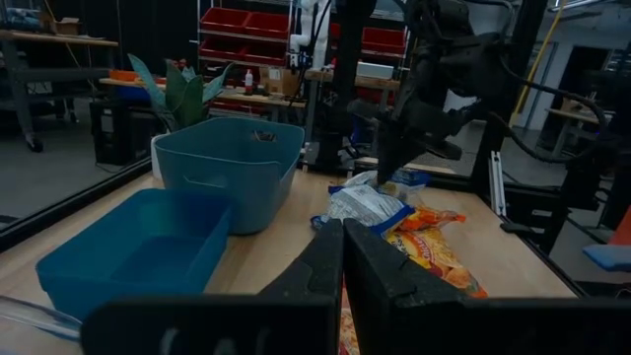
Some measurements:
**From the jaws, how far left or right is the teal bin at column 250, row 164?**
left 9.8 centimeters

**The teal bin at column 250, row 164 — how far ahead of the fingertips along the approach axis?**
approximately 29.9 centimeters

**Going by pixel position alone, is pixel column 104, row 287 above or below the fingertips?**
below

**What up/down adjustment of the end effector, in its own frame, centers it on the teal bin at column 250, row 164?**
down 6.6 centimeters

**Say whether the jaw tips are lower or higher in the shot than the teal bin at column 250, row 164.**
lower

